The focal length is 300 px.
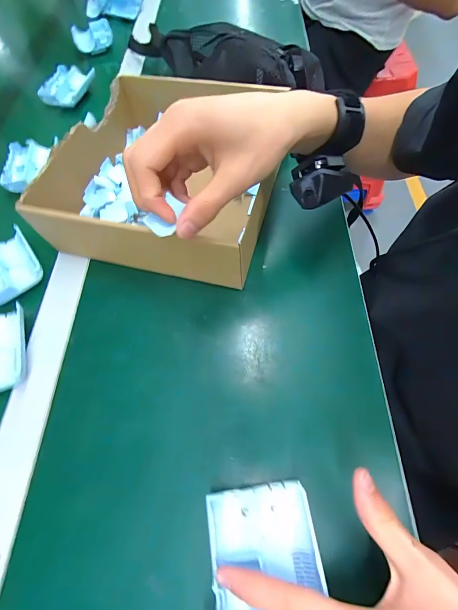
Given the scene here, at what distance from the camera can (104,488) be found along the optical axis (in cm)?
25.1

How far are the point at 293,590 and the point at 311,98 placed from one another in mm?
324

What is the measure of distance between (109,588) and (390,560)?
0.20 m

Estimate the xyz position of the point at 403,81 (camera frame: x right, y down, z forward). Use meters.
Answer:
(0.499, -0.639, 0.863)

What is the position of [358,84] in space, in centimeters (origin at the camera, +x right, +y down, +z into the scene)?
(35.3, -60.7, 82.7)

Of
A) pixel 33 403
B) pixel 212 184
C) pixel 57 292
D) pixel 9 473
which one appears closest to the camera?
pixel 212 184

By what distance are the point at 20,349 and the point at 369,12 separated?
0.96m

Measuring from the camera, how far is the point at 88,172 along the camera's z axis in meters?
0.38

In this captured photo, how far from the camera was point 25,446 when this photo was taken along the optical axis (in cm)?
26.6

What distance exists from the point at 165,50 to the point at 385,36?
0.59 meters

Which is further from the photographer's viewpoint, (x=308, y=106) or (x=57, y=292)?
(x=57, y=292)

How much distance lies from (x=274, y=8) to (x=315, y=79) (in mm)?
350

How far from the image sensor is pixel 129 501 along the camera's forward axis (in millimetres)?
250

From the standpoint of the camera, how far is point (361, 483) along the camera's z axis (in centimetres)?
19.2

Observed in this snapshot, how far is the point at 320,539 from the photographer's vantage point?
0.727 ft

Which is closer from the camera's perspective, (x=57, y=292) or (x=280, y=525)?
(x=280, y=525)

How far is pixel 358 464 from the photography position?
0.26 m

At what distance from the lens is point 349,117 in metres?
0.24

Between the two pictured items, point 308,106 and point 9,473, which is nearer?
point 308,106

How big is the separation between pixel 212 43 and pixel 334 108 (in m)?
0.31

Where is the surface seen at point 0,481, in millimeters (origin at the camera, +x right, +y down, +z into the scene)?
(-191, 148, 252)

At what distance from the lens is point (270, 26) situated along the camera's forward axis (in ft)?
2.04

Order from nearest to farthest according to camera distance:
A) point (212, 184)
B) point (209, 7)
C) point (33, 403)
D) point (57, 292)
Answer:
1. point (212, 184)
2. point (33, 403)
3. point (57, 292)
4. point (209, 7)
